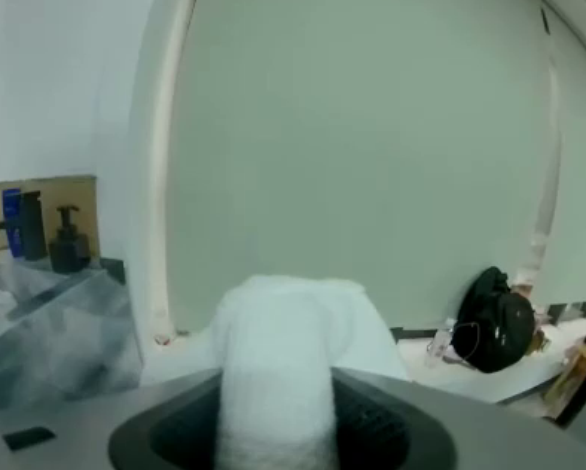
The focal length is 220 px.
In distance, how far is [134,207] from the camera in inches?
18.97

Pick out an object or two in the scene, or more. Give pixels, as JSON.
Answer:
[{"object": "towel", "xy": [284, 313]}]

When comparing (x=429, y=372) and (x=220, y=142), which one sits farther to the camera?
(x=429, y=372)

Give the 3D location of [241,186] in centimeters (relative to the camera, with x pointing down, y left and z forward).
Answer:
(-14.2, 14.7, 63.6)

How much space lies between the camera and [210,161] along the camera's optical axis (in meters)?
0.605

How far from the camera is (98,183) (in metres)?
0.430

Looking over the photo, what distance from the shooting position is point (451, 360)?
77.9 cm

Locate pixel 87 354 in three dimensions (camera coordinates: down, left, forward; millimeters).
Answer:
(230, 408, 304)

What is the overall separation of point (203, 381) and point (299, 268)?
2.100ft

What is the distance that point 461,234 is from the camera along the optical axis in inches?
32.87

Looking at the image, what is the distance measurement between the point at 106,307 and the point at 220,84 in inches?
25.79

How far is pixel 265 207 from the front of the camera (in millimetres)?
661

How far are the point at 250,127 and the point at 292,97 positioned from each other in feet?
0.504

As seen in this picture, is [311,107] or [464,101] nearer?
[311,107]

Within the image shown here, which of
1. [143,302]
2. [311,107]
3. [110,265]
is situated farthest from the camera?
[311,107]

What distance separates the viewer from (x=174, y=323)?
655 mm

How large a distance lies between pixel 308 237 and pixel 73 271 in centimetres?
62.1

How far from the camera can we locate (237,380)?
89 millimetres
